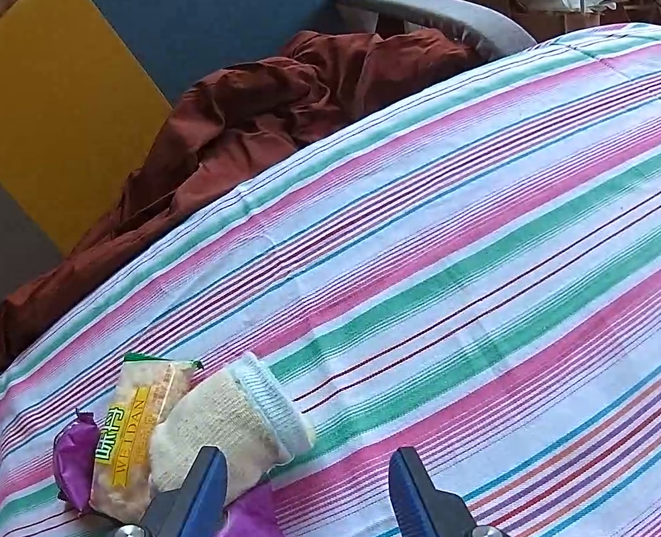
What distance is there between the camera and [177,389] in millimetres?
203

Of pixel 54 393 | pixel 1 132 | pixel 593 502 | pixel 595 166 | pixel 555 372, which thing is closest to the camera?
pixel 593 502

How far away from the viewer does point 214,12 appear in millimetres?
629

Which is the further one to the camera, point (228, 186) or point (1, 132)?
point (1, 132)

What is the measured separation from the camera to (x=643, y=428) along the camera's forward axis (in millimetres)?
125

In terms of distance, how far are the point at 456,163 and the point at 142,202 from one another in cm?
34.7

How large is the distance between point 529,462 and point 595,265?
4.07 inches

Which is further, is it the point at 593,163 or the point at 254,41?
the point at 254,41

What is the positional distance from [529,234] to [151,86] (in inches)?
27.97

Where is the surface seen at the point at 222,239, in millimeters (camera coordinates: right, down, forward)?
(-75, -22, 284)

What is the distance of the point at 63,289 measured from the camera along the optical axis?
32.4 cm

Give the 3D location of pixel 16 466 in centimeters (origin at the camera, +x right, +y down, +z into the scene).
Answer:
(-25.2, 14.5, 22.9)

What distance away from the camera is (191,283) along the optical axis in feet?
0.876

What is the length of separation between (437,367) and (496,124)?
7.23 inches

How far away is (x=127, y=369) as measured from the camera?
0.218 meters

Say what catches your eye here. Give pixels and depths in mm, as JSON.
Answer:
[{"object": "cream sock", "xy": [229, 422], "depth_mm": 151}, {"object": "yellow snack pack", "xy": [135, 435], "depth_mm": 182}, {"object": "striped bedspread", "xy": [551, 254], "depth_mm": 190}]

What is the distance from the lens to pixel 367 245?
23.4 centimetres

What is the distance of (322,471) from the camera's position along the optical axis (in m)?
0.165
